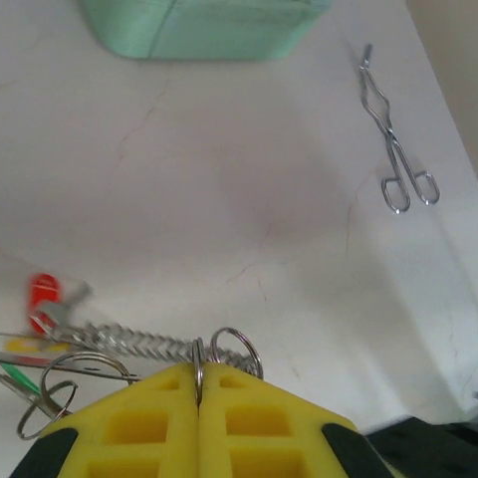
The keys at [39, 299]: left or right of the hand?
left
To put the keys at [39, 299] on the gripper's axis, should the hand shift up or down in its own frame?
down
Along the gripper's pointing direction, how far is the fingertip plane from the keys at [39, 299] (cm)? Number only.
17.5
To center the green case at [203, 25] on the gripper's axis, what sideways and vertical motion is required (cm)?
right: 0.5, up: 9.4
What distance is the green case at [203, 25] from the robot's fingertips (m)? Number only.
0.361
